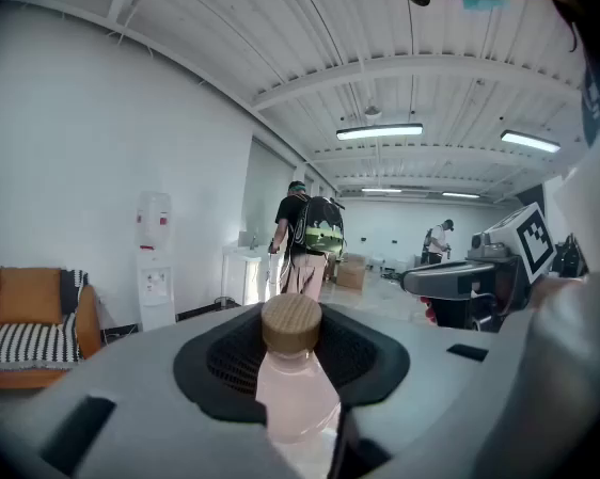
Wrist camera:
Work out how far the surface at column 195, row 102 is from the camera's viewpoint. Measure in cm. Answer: 117.1 cm
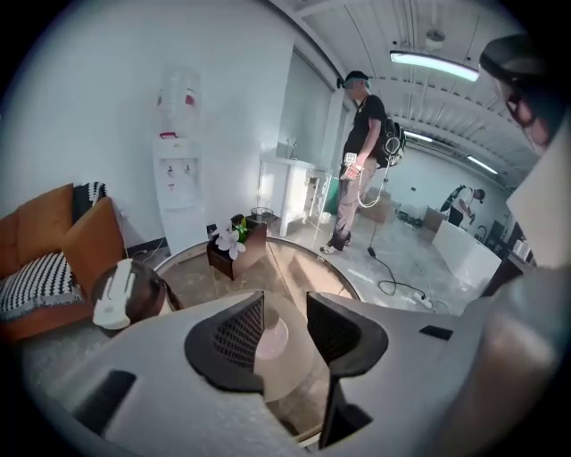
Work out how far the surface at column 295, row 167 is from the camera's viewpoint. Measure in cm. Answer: 118.9 cm
